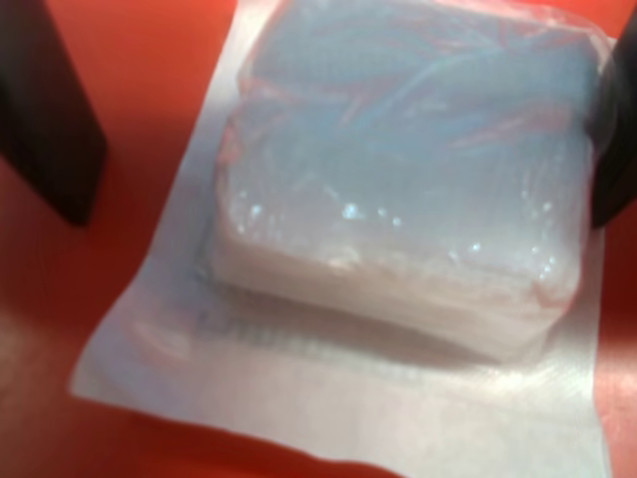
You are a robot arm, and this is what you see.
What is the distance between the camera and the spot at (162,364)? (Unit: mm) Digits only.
94
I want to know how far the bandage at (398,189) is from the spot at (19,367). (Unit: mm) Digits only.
63
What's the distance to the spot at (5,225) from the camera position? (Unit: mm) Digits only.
103
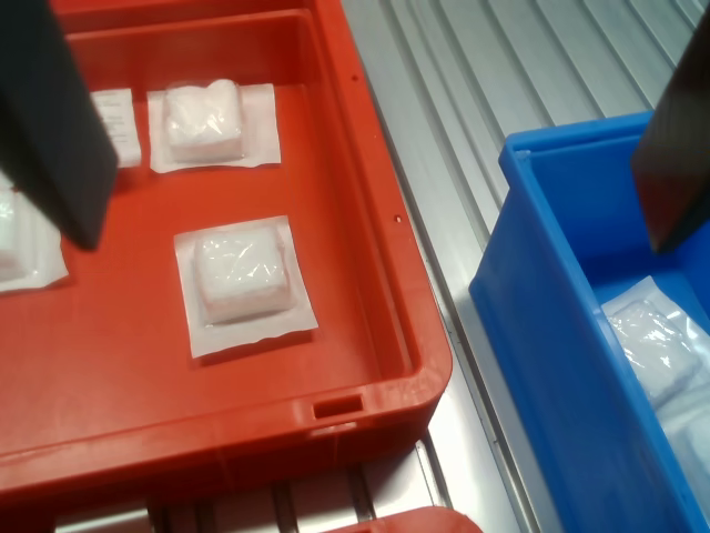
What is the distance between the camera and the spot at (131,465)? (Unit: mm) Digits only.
278
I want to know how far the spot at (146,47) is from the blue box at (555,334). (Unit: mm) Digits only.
314
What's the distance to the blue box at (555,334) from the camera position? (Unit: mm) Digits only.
318
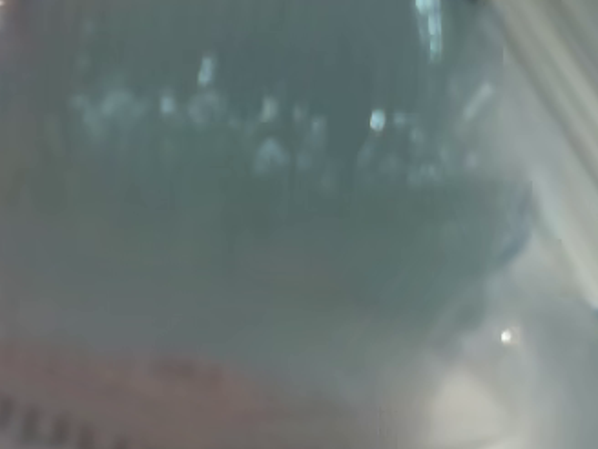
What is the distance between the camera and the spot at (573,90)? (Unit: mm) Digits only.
549
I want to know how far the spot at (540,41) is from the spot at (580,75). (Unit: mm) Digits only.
27
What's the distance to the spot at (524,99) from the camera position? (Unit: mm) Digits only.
537
